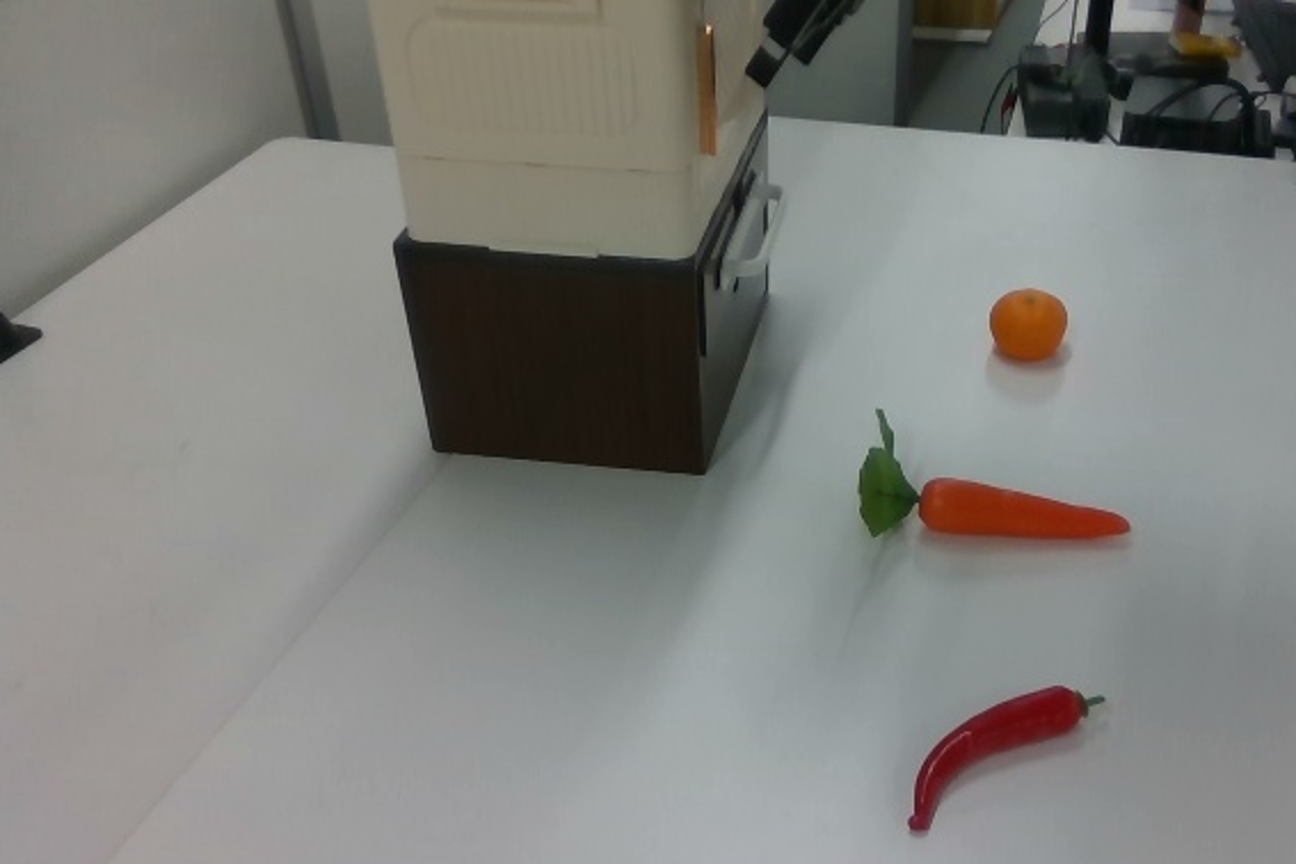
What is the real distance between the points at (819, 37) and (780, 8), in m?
0.12
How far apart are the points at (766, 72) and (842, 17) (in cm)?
10.1
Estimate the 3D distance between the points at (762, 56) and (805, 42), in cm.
9.8
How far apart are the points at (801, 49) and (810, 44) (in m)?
0.009
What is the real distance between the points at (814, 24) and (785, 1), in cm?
3.8
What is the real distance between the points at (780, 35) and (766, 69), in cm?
3.8
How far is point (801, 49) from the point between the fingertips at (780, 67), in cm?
4.3
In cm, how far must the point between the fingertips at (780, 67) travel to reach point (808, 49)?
4.4
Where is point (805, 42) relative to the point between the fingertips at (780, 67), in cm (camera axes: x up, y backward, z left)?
2.8, -2.7, -2.1
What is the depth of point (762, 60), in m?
1.04
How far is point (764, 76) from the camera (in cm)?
104.2
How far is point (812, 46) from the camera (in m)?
1.12
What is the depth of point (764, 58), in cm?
103.5
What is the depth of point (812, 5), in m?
0.99
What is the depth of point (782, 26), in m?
1.00
